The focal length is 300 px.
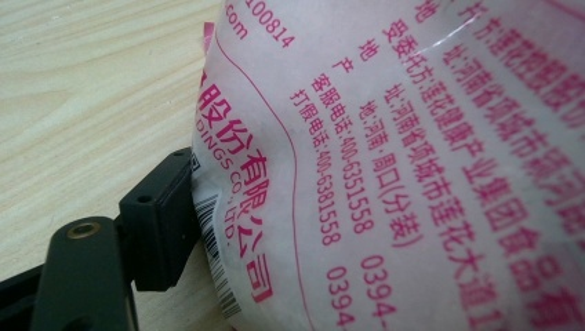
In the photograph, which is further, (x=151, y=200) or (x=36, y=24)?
(x=36, y=24)

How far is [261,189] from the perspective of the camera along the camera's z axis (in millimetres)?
74

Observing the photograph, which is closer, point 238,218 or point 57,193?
point 238,218

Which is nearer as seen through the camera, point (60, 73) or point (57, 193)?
point (57, 193)

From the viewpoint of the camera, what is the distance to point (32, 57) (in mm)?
131

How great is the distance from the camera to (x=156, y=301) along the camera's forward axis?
9.0 cm

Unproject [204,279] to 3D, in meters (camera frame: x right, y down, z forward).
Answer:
(-0.028, 0.036, 0.094)

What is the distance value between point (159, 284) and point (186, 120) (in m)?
0.07

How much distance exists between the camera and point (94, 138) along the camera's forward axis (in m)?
0.11

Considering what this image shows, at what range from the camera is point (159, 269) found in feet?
0.23

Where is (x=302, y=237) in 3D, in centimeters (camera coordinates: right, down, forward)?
(0.2, 1.4, 6.0)

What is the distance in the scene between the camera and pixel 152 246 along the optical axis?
70 mm

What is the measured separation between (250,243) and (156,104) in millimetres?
85

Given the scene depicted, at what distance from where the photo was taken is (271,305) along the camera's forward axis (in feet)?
0.20

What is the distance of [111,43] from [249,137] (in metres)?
0.11

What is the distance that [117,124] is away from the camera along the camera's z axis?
118mm

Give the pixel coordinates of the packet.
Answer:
(414, 159)

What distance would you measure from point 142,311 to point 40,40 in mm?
132
